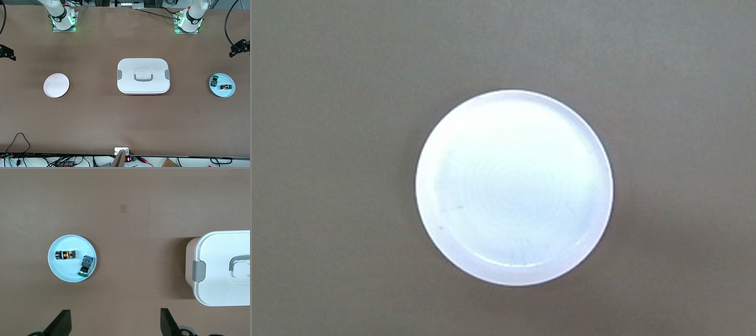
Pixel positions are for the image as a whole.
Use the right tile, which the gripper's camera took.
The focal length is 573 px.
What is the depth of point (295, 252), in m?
0.570
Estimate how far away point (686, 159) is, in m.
0.536
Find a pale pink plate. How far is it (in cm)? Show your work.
Pixel: (514, 186)
Edge pixels: (443, 117), (584, 258)
Apparent size = √((584 - 443)² + (258 - 117)²) = 199 px
Actual size ≈ 18.6 cm
Depth = focal length · actual size / apparent size = 573 · 18.6 / 199 = 53.6 cm
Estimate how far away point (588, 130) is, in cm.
52.0
